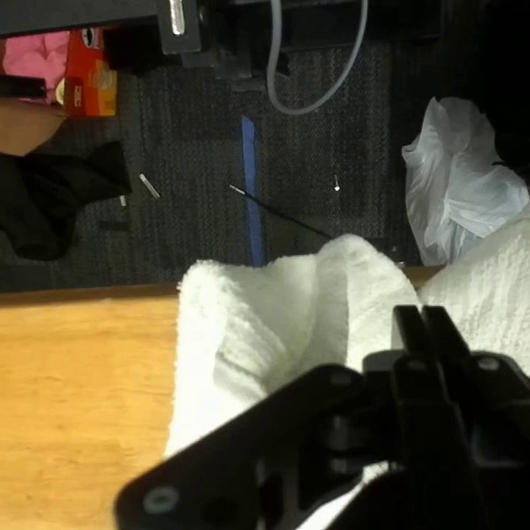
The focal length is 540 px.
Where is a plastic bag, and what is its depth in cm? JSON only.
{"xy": [460, 176], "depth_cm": 98.1}
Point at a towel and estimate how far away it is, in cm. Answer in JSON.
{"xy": [313, 316], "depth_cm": 19.0}
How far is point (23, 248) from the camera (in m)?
1.24
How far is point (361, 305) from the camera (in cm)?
19.1
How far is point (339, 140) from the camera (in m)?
1.15
